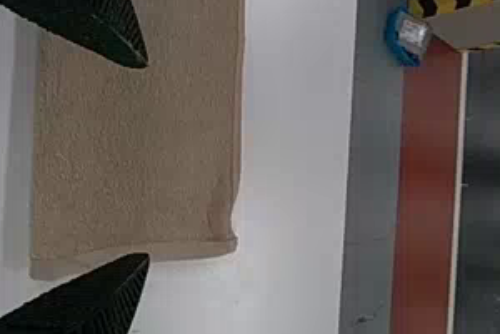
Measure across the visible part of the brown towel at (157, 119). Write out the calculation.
Real span ≈ 16.4 cm
Edge pixels: (35, 117), (238, 121)
Apparent span = sqrt((238 - 35)^2 + (121 - 117)^2) = 203 px
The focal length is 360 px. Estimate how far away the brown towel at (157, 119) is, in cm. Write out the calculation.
Depth = focal length * real span / apparent span = 360 * 16.4 / 203 = 29.1 cm
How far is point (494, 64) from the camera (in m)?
3.25
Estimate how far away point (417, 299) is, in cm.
233.4
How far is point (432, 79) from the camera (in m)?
2.42
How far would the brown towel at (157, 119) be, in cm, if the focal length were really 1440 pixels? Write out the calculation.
Depth = focal length * real span / apparent span = 1440 * 16.4 / 203 = 116.3 cm
